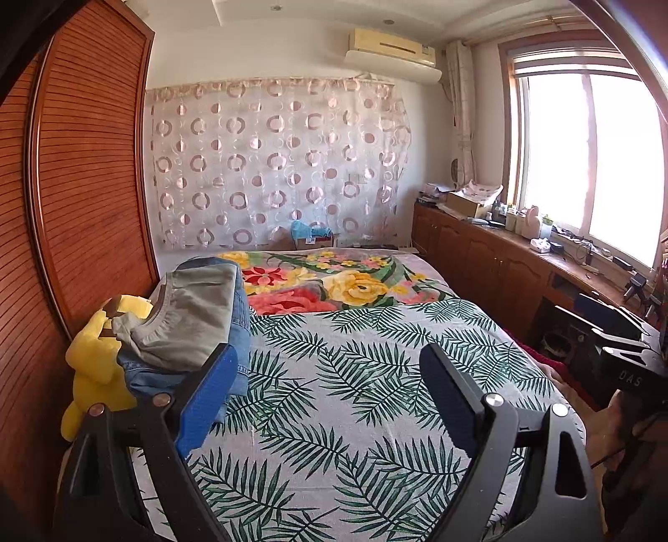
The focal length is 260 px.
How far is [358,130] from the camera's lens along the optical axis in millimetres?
1935

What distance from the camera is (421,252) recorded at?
2314 mm

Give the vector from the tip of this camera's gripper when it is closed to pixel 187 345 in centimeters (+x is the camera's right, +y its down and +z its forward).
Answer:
(-16.5, 4.3, 13.7)

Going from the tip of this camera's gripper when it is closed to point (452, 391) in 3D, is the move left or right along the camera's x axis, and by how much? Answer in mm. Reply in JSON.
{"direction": "right", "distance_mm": 45}

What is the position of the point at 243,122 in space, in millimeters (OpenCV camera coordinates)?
(-675, -1269, 1723)

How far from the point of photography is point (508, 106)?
1311 mm

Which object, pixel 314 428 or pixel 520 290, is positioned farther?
pixel 520 290

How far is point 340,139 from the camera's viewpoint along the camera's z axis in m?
1.950

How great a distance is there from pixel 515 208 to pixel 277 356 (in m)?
2.092

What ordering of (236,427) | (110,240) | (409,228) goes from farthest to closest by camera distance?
1. (409,228)
2. (110,240)
3. (236,427)

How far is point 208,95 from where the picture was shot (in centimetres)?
154.2

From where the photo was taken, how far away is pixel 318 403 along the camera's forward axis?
33.1 cm

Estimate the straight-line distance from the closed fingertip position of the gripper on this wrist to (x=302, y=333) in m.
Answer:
0.347

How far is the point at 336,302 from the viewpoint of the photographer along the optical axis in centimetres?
107.1

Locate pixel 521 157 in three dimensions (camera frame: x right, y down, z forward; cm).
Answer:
(155.4, -98.2, 146.2)

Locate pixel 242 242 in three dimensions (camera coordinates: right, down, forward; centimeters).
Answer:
(-73.5, -33.3, 216.0)

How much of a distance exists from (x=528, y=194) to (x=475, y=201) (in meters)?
0.523

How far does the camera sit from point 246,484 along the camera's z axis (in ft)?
0.693

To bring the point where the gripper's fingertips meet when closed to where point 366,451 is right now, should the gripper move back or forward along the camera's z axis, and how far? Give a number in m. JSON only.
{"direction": "forward", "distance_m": 0.132}

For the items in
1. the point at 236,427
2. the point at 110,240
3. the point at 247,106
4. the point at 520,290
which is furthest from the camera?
the point at 247,106

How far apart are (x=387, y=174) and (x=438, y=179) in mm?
574

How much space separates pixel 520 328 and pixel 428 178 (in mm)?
1638

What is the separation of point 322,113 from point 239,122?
0.676m

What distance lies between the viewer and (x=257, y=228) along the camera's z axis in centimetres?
214.2

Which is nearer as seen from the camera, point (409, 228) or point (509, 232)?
point (509, 232)

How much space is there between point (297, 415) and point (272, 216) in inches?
78.78

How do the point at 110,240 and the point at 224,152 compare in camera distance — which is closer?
the point at 110,240
